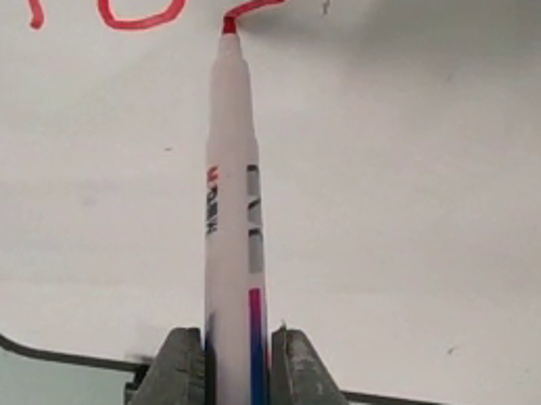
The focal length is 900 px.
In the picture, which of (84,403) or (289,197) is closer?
(289,197)

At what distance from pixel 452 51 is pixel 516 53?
0.01 meters

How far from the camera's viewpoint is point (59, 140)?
0.756 feet

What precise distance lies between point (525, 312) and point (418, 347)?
38mm

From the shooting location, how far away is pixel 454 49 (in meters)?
0.19

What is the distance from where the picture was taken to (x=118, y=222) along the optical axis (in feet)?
0.84

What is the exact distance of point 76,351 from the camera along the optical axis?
1.031ft

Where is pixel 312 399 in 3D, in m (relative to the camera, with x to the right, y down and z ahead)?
(0.005, 0.024, 0.107)

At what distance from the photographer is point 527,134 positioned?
8.16 inches

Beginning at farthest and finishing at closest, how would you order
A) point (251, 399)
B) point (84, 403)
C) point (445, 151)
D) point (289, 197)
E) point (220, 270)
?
point (84, 403)
point (289, 197)
point (445, 151)
point (220, 270)
point (251, 399)

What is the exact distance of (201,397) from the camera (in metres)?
0.11

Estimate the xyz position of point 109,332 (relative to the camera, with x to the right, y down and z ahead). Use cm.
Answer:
(-5.5, 4.4, 30.2)

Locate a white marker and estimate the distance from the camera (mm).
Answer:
[232, 220], 153 mm

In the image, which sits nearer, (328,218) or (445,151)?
(445,151)

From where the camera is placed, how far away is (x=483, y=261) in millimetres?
246

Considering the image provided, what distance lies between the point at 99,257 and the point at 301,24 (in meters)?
0.11

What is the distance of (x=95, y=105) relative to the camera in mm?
219

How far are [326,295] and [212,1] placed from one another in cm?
10.9
